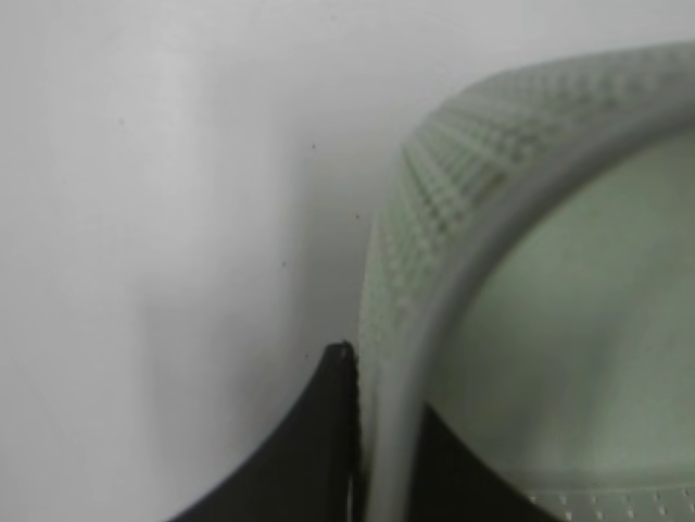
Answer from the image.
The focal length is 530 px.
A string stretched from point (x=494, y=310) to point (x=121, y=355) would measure 5 inches.
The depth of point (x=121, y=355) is 7 inches.
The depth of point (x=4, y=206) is 6 inches.
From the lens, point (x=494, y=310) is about 6 inches away.
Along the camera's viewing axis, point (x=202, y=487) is 7 inches out.
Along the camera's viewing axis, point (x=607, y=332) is 7 inches out.
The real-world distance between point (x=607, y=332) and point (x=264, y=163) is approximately 5 inches.
